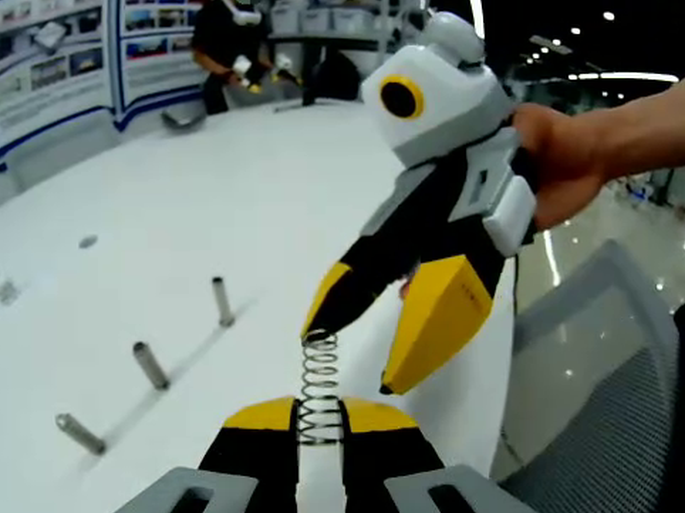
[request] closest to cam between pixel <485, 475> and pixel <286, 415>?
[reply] pixel <286, 415>
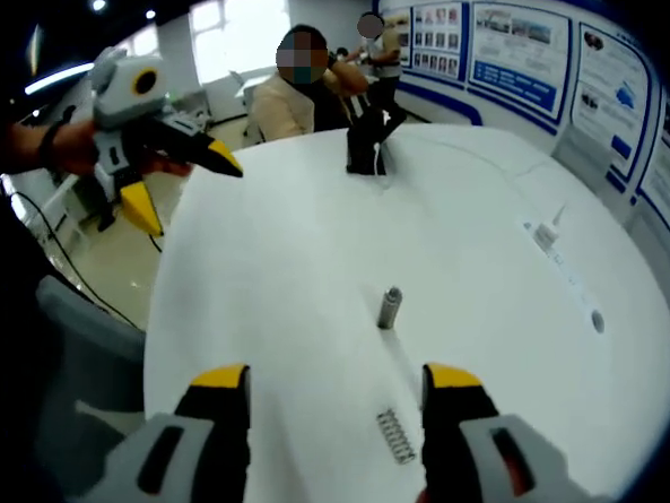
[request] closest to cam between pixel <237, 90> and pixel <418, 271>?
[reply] pixel <418, 271>
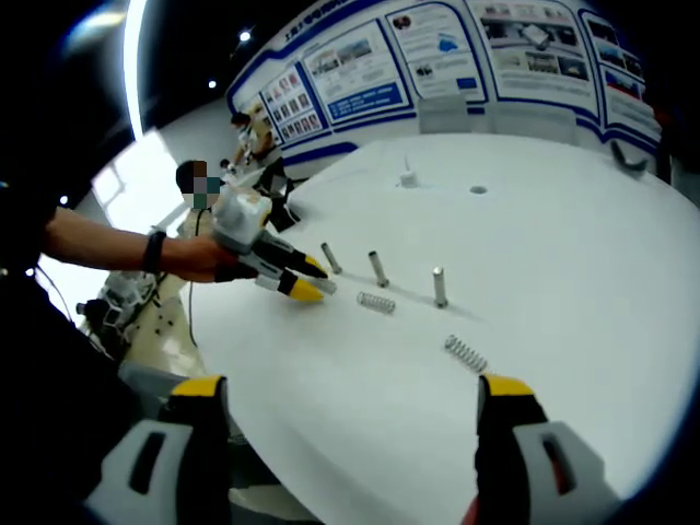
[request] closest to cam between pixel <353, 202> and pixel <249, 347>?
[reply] pixel <249, 347>
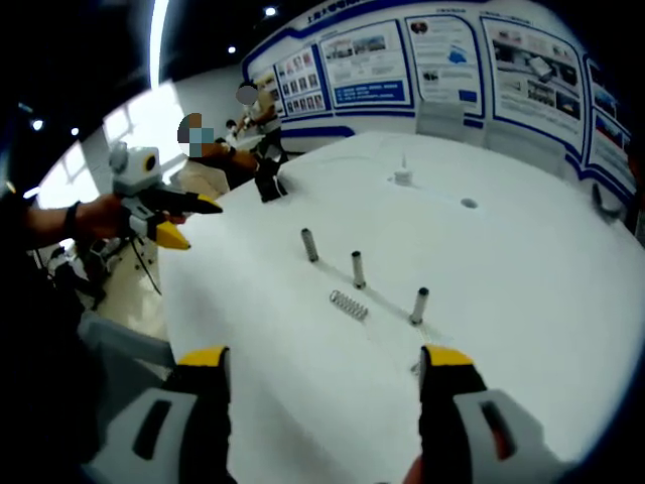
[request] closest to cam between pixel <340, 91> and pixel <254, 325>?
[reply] pixel <254, 325>
